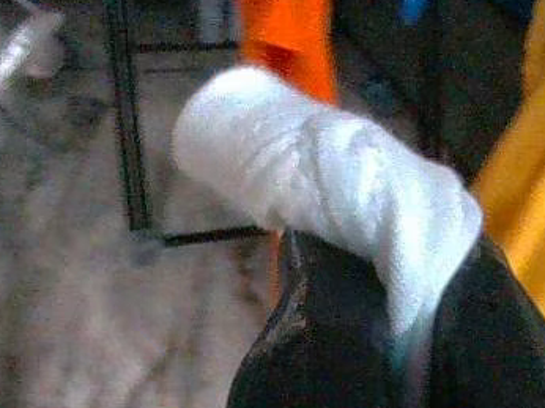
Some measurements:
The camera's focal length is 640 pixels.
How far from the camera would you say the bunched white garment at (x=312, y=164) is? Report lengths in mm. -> 74mm
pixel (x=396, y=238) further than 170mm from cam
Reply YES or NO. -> NO
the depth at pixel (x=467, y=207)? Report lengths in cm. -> 7cm
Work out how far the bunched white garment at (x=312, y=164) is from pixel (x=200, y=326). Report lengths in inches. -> 40in
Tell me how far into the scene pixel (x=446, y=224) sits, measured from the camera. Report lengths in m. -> 0.07m
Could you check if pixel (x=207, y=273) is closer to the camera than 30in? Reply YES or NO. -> NO
